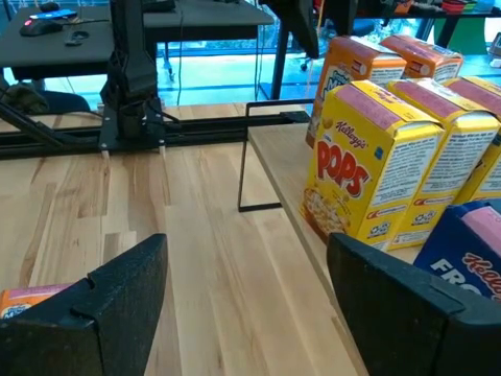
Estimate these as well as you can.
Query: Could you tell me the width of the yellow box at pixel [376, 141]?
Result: 3.1 in
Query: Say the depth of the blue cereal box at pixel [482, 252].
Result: 5.3 in
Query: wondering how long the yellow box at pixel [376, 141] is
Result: 4.9 in
